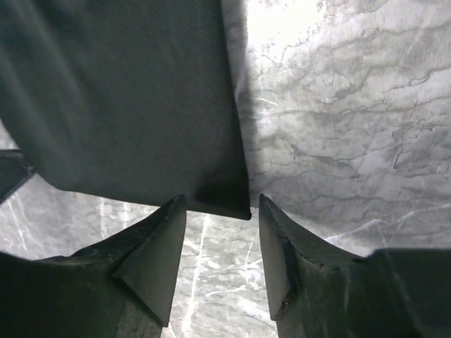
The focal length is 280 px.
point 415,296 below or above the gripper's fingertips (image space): below
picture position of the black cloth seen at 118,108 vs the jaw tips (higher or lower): higher
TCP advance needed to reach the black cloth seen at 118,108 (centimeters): 5.4
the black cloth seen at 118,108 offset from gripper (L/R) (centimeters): left 6.4
